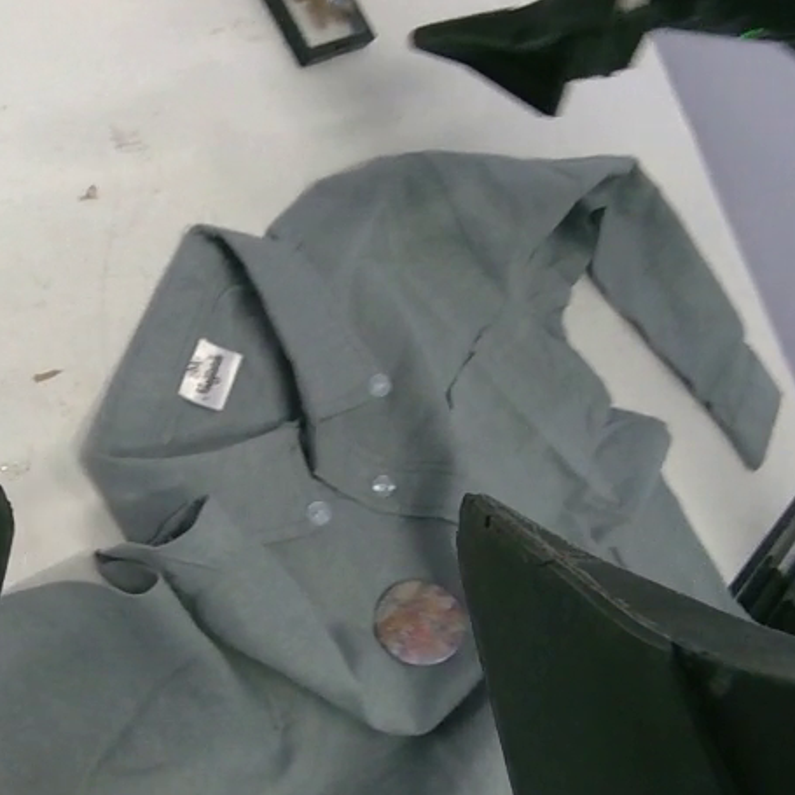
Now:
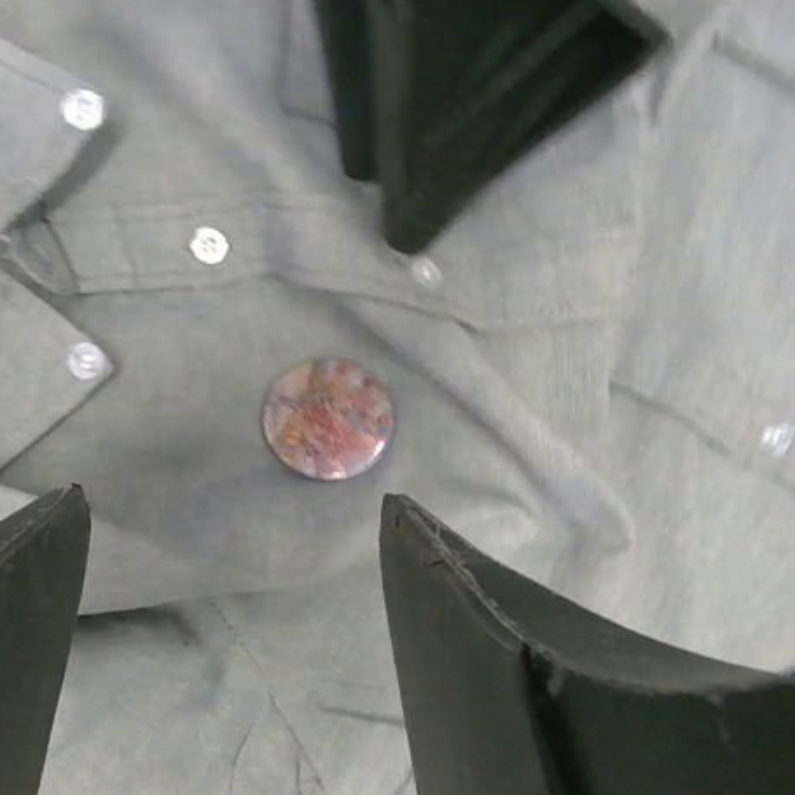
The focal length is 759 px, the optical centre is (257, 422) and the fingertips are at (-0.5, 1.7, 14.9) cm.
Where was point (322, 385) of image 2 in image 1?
[422, 598]
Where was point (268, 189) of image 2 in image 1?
[440, 463]
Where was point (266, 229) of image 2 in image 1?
[425, 486]
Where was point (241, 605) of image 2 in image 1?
[319, 721]
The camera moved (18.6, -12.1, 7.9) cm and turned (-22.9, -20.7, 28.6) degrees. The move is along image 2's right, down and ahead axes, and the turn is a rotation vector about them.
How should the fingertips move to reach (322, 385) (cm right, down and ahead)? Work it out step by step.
Match in image 1: (422, 598)
Lens distortion: small
With the camera's turn undone = (422, 598) rotated by (22.9, 20.7, -28.6) degrees = (743, 105)
Parallax in x = 743 - 322 = 421 px
Pixels from centre = 743 - 257 = 486 px
Depth = (focal length * move right - pixels from centre * move ahead) / parallax = (759 * 18.6 - 486 * 7.9) / 421 = (14117.4 - 3839.4) / 421 = 10278 / 421 = 24.4 cm
Right of the camera = (x - centre x) * depth / focal length = (322 - 257) * 24.4 / 759 = 2.1 cm
Down from the camera = (y - centre y) * depth / focal length = (385 - 422) * 24.4 / 759 = -1.2 cm
Offset = (right, down, depth) - fingertips = (2.1, -1.2, 24.4) - (-0.5, 1.7, 14.9) = (2.6, -2.9, 9.5) cm
Is that point where the fingertips would close? no
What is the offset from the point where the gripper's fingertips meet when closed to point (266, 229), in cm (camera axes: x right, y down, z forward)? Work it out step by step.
Match in image 1: (425, 486)
Lens distortion: small
With the camera's turn undone = (425, 486) rotated by (22.9, 20.7, -28.6) degrees = (698, -28)
Parallax in x = 698 - 266 = 432 px
Pixels from centre = 698 - 257 = 441 px
Depth = (focal length * move right - pixels from centre * move ahead) / parallax = (759 * 18.6 - 441 * 7.9) / 432 = (14117.4 - 3483.9) / 432 = 10633.5 / 432 = 24.6 cm
Right of the camera = (x - centre x) * depth / focal length = (266 - 257) * 24.6 / 759 = 0.3 cm
Down from the camera = (y - centre y) * depth / focal length = (229 - 422) * 24.6 / 759 = -6.3 cm
Offset = (right, down, depth) - fingertips = (0.3, -6.3, 24.6) - (-0.5, 1.7, 14.9) = (0.8, -8.0, 9.7) cm
Is that point where the fingertips would close? no
